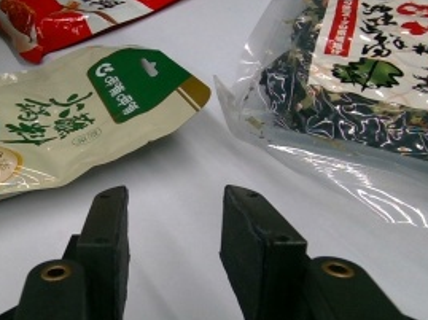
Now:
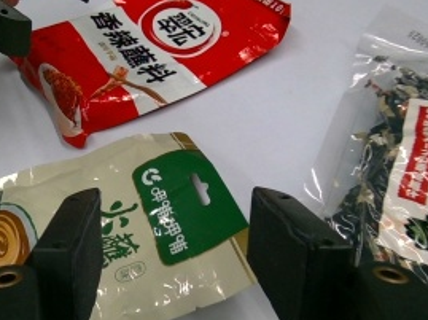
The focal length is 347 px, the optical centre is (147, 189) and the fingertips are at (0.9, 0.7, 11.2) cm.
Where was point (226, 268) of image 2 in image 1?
[173, 109]
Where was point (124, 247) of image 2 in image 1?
[81, 123]
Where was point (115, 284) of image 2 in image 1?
[72, 147]
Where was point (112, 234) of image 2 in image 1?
[69, 116]
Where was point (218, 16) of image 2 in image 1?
out of view
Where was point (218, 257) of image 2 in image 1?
[166, 104]
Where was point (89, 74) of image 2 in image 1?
[44, 4]
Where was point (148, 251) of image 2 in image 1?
[103, 120]
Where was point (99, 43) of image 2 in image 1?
out of view
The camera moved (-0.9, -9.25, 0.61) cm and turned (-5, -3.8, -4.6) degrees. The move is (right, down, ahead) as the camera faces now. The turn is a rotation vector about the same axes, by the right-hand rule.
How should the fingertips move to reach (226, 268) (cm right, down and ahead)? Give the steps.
Same point in image 1: (173, 109)
Lens distortion: small
Corrected for the turn = (173, 109) rotated by (5, 3.8, 4.6) degrees = (205, 79)
Shift in y = 79 - 268 = -189 px
Pixels from centre = 79 - 189 = -110 px
Depth = (focal length * move down - pixels from centre * move ahead) / shift = (347 * (-9.25) - (-110) * 0.61) / (-189) = (-3209.75 - (-67.1)) / (-189) = -3142.65 / (-189) = 16.6 cm
Right of the camera = (x - centre x) * depth / focal length = (226 - 147) * 16.6 / 347 = 3.8 cm
Down from the camera = (y - centre y) * depth / focal length = (268 - 189) * 16.6 / 347 = 3.8 cm
From the fingertips = (right, down, depth) - fingertips = (3.8, 3.8, 16.6) - (0.9, 0.7, 11.2) = (2.9, 3.1, 5.4) cm
Between the fingers? no
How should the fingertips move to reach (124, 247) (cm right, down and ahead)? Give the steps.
Same point in image 1: (81, 123)
Lens distortion: small
Corrected for the turn = (81, 123) rotated by (5, 3.8, 4.6) degrees = (110, 88)
Shift in y = 88 - 247 = -159 px
Pixels from centre = 88 - 189 = -101 px
Depth = (focal length * move down - pixels from centre * move ahead) / shift = (347 * (-9.25) - (-101) * 0.61) / (-159) = (-3209.75 - (-61.61)) / (-159) = -3148.14 / (-159) = 19.8 cm
Right of the camera = (x - centre x) * depth / focal length = (124 - 147) * 19.8 / 347 = -1.3 cm
Down from the camera = (y - centre y) * depth / focal length = (247 - 189) * 19.8 / 347 = 3.3 cm
From the fingertips = (right, down, depth) - fingertips = (-1.3, 3.3, 19.8) - (0.9, 0.7, 11.2) = (-2.2, 2.6, 8.6) cm
Between the fingers? no
